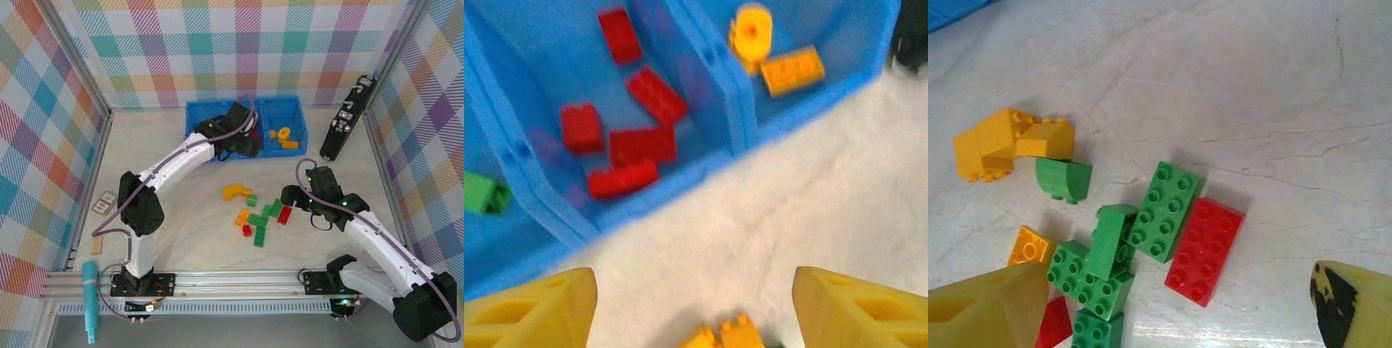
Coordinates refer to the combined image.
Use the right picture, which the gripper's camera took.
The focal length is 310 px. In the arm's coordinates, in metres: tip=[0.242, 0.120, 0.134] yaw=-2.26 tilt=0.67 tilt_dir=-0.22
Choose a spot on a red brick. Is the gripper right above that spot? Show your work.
Red brick: at (1206, 251)
Spot straight below the gripper: (1235, 238)
Error right in the picture ≈ -0.019 m
Error up in the picture ≈ -0.009 m
Picture right, in the arm's axes = (cos(yaw), sin(yaw)) = (cos(-2.26), sin(-2.26)) = (-0.636, -0.772)
Picture up, in the arm's axes = (-sin(yaw), cos(yaw)) = (0.772, -0.636)
Move = error right × picture right + error up × picture up = -0.019 × (-0.636, -0.772) + (-0.009) × (0.772, -0.636) = (0.005, 0.020) m
Goal = tip + move = (0.242, 0.120) + (0.005, 0.020) = (0.247, 0.140) m
Length of the move = √(0.005² + 0.020²) = 0.021 m
Lined up (within 0.02 m)? 0.021 ≥ 0.02, so no
